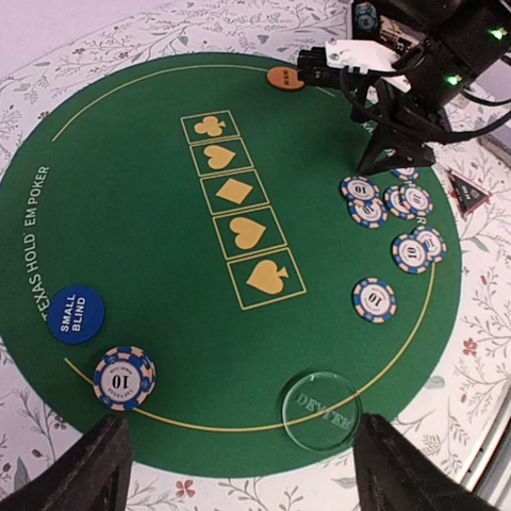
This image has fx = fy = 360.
Operator: If x were measured rightward from the left edge, which of the blue button at pixel <76, 314> and the image centre would have the higher x, the centre or the object?
Robot: the centre
Operator: Wiping the photo from its right edge toward its left edge, which gets reached sooner, the blue button at pixel <76, 314> or the chip at pixel <374, 295>?
Robot: the chip
